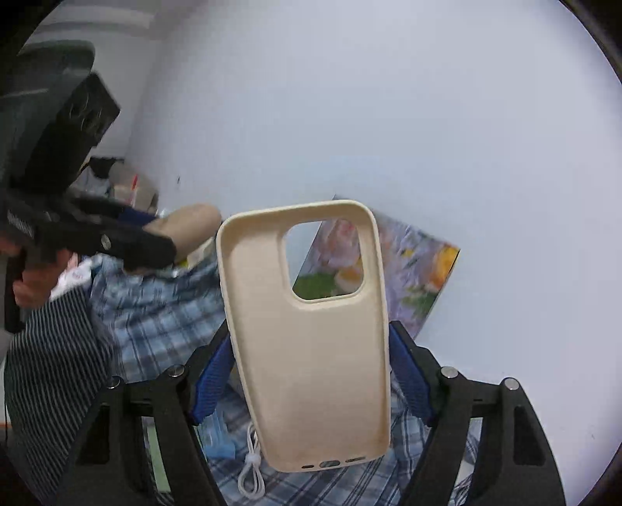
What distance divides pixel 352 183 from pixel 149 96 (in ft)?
7.38

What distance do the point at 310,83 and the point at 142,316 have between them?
0.71m

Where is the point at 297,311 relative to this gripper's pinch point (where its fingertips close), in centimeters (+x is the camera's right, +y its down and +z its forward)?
(-0.7, -1.4, -2.6)

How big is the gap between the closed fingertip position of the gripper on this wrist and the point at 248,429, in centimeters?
25.4

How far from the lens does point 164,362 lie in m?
0.31

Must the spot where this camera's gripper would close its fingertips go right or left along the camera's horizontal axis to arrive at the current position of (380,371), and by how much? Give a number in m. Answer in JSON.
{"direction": "right", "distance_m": 0.033}

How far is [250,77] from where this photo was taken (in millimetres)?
670

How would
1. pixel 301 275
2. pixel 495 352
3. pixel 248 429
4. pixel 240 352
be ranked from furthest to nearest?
1. pixel 301 275
2. pixel 495 352
3. pixel 248 429
4. pixel 240 352

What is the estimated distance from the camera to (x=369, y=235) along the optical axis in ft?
0.34

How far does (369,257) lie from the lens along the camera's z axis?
0.345 ft

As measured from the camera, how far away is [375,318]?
104mm

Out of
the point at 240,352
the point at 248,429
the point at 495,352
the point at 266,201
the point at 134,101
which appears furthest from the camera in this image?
the point at 134,101

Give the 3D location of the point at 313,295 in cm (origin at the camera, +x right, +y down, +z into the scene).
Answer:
(0.6, 8.0, 54.0)

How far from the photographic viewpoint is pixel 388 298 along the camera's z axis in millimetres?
441

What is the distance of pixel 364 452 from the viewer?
102mm

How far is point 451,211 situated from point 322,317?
1.377ft

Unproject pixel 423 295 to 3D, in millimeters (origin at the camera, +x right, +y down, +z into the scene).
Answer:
(208, 66, 403)

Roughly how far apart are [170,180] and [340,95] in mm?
996

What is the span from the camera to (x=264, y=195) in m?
0.67

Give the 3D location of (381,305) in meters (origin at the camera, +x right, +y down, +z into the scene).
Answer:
(0.032, 0.020, 0.102)

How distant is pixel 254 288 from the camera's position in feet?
0.33

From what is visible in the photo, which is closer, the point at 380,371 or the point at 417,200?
the point at 380,371

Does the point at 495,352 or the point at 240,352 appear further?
the point at 495,352

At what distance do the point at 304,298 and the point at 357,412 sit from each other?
451mm

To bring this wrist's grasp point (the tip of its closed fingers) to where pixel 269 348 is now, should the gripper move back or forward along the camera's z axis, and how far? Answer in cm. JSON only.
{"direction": "back", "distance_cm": 2.9}

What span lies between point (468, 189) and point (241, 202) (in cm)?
64.0
